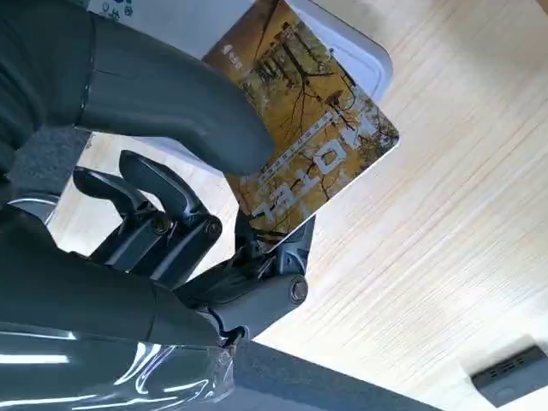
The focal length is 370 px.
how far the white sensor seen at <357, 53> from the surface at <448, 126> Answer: Approximately 3.0 in
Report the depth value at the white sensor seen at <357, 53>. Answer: Approximately 6.2 in
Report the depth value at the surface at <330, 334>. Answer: Approximately 11.5 in
